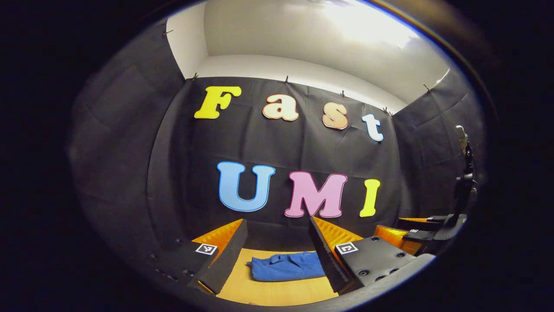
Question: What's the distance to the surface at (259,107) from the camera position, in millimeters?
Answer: 860 millimeters

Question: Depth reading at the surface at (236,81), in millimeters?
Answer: 882 millimeters

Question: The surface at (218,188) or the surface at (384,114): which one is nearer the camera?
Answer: The surface at (218,188)

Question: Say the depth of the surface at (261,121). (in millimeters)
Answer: 839 millimeters

